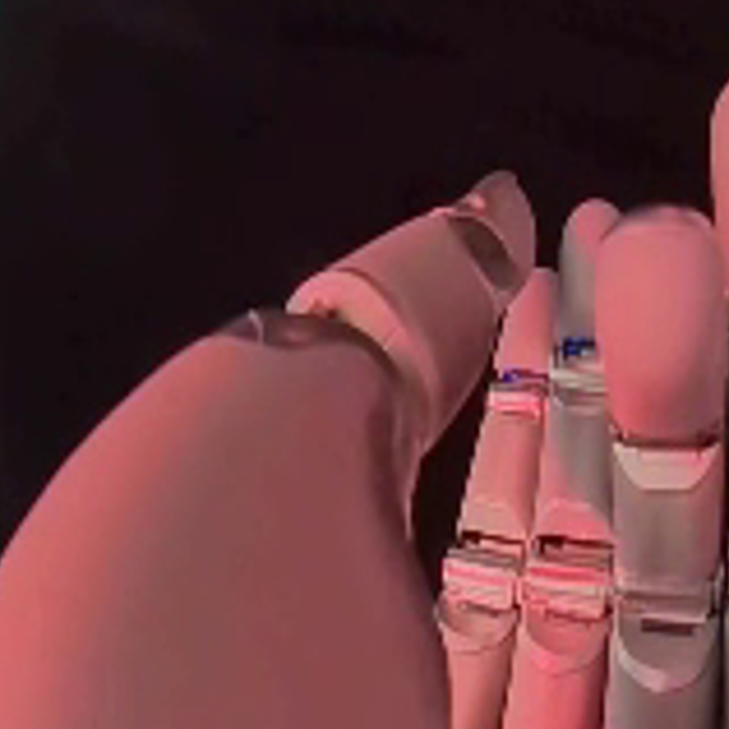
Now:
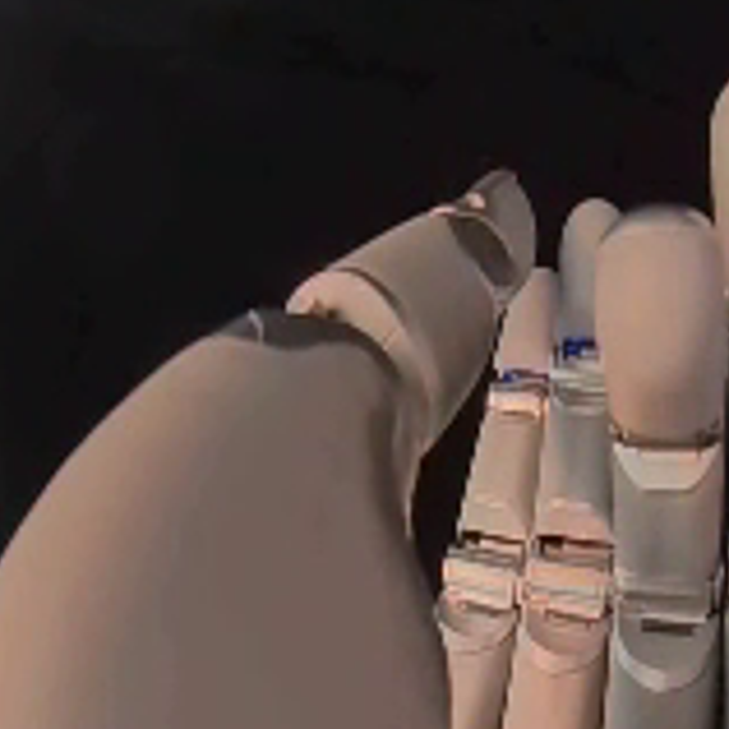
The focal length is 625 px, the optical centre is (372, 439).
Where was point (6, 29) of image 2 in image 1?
[2, 17]
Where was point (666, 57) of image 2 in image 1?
[666, 19]
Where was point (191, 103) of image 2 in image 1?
[190, 80]
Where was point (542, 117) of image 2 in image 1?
[542, 81]
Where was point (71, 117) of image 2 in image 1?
[69, 99]
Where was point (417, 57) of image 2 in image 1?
[416, 25]
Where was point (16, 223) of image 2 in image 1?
[16, 207]
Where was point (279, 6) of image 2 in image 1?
out of view
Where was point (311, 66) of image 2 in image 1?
[310, 38]
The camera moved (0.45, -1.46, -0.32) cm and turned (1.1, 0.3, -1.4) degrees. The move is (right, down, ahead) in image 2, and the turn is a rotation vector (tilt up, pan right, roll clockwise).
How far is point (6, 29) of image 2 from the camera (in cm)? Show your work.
Match in image 1: (2, 17)
Lens distortion: too large to triangulate
Depth by eye ≈ 95.6 cm
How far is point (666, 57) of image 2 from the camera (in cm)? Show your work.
Match in image 1: (666, 19)
Lens distortion: too large to triangulate
Depth by eye ≈ 64.8 cm
